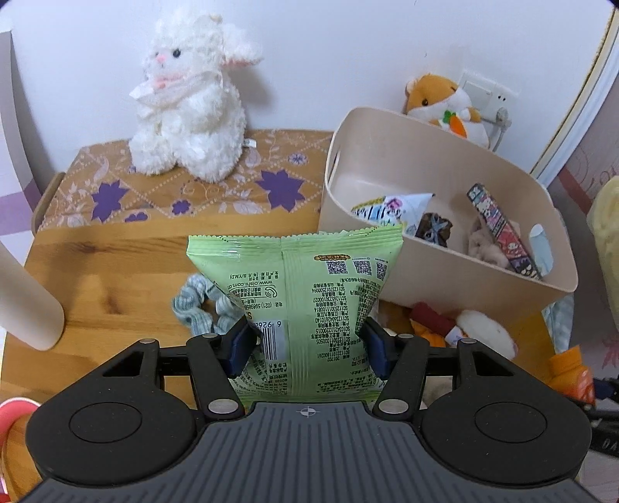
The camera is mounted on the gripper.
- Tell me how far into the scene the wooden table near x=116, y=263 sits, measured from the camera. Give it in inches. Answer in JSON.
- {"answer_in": 11.5}
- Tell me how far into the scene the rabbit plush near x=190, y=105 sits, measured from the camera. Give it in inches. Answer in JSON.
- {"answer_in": 11.3}
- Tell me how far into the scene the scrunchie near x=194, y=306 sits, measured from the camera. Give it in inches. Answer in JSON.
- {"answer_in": 10.1}
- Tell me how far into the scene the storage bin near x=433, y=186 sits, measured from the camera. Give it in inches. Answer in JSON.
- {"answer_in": 14.9}
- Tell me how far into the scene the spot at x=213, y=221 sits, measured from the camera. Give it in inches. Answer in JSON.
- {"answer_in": 13.4}
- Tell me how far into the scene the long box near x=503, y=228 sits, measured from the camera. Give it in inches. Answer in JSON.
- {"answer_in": 11.3}
